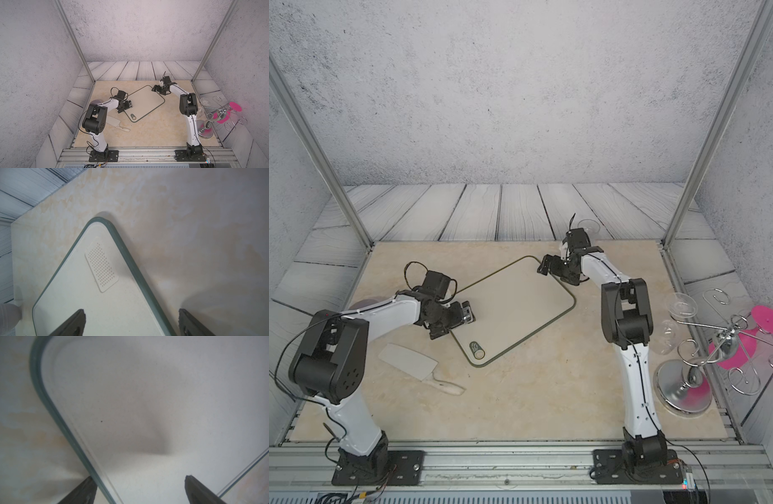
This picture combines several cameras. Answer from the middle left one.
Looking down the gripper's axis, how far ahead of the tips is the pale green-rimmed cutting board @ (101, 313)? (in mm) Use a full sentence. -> The gripper's remaining advance to be level with the pale green-rimmed cutting board @ (101, 313) is 34 mm.
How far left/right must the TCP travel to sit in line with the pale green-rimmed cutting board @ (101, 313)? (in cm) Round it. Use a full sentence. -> The TCP must translate sideways to align with the pale green-rimmed cutting board @ (101, 313), by 5 cm left.
